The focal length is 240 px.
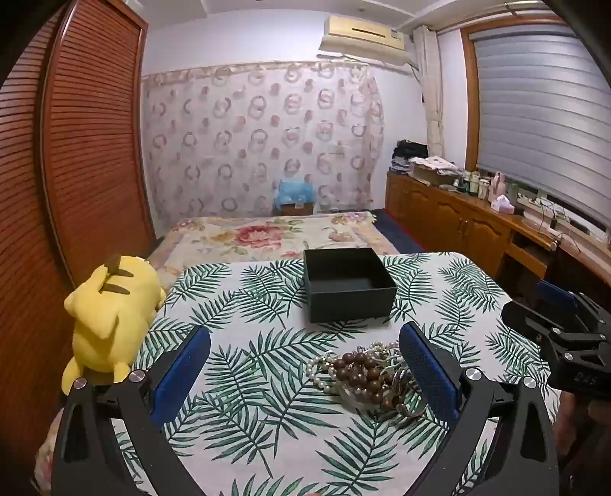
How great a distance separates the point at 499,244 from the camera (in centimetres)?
105.3

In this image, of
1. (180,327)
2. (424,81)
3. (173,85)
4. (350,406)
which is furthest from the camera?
(424,81)

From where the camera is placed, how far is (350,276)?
435 mm

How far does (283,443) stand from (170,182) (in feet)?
7.601

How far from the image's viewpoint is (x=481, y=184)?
1.373m

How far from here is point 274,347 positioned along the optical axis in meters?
0.299

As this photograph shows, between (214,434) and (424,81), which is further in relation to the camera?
(424,81)

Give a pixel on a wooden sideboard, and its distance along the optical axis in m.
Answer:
(477, 213), 1.208 m

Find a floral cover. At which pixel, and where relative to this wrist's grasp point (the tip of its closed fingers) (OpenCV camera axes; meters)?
(275, 232), offset (-0.173, -0.190, 1.213)

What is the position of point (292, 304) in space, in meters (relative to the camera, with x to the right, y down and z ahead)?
(-0.020, 0.072, 0.375)

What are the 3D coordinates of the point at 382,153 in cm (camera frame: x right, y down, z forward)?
(79.2, -110.1, 215.8)

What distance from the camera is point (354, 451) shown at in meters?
0.170

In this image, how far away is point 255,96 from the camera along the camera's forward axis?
170.5 centimetres

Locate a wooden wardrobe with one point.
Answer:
(76, 152)

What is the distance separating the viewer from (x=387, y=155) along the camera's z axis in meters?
2.175

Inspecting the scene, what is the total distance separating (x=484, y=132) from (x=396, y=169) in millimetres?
1026

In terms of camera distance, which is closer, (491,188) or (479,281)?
(479,281)

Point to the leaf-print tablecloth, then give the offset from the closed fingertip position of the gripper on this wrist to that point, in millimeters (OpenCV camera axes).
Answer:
(267, 381), offset (-44, 109, 119)

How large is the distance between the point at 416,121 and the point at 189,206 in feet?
8.284

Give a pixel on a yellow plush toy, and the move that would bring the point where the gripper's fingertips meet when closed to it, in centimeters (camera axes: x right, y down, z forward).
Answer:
(111,316), offset (-46.2, 10.0, 27.5)

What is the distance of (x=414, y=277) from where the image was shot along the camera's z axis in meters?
0.436

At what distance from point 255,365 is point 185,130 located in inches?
86.44
